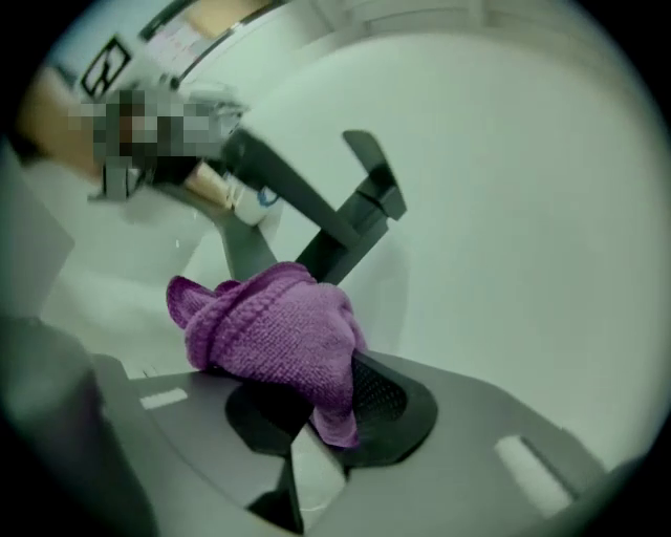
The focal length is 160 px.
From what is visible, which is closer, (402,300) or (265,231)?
(402,300)

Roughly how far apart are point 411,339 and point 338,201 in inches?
9.02

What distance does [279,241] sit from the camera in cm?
29.5

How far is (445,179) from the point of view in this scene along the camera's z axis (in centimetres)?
17.7

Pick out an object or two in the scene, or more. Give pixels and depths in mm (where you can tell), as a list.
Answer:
- faucet (352, 210): 139 mm
- cloth (275, 331)

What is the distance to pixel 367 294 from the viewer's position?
194 mm

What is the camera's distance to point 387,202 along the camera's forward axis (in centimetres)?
12.8

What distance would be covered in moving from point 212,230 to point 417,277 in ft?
1.03

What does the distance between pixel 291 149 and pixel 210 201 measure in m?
0.28

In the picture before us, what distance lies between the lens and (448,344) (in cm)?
13.9

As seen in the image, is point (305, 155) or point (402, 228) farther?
point (305, 155)

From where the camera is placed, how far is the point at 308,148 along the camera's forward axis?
0.34 m

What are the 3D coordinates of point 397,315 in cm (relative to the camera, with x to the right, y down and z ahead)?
(7.1, 5.5, 17.1)

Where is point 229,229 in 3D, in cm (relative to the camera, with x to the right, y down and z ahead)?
(-18.4, -6.6, 23.7)

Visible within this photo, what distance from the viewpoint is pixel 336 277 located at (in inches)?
5.98

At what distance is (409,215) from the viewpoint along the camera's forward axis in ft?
0.63

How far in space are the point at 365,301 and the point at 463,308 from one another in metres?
0.11

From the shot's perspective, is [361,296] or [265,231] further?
[265,231]
